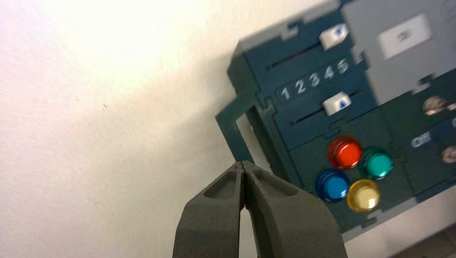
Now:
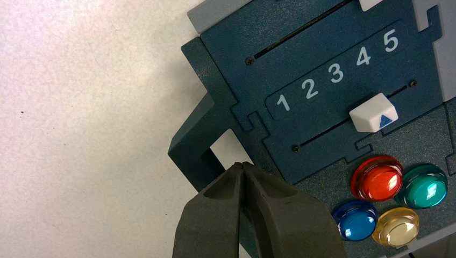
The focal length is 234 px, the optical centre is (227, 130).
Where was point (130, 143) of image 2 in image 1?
[171, 137]
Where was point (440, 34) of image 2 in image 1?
[369, 66]
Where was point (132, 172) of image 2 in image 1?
[167, 160]
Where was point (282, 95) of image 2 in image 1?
[285, 88]
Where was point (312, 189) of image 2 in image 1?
[303, 156]
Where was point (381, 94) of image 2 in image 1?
[341, 91]
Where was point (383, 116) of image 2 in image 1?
[342, 100]
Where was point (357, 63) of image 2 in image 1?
[326, 76]
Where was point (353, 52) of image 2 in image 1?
[324, 68]
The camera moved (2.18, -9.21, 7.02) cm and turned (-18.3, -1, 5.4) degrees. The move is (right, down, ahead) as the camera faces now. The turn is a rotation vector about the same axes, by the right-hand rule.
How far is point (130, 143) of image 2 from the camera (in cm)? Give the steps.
In image 1: (171, 137)
Lens distortion: small
Corrected for the turn = (171, 137) rotated by (18.3, 1, -5.4) degrees = (171, 66)
Disparity in y = 66 - 143 = -77 px
Pixels from centre = 66 - 130 = -64 px
Depth = (focal length * move down - pixels from centre * move ahead) / disparity = (234 * (-9.21) - (-64) * 7.02) / (-77) = (-2155.14 - (-449.28)) / (-77) = -1705.86 / (-77) = 22.2 cm
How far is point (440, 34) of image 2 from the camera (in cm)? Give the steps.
In image 1: (369, 66)
Lens distortion: small
Corrected for the turn = (369, 66) rotated by (18.3, 1, -5.4) degrees = (388, -44)
Disparity in y = -44 - 34 = -78 px
Pixels from centre = -44 - 130 = -174 px
Depth = (focal length * move down - pixels from centre * move ahead) / disparity = (234 * (-9.21) - (-174) * 7.02) / (-78) = (-2155.14 - (-1221.48)) / (-78) = -933.66 / (-78) = 12.0 cm
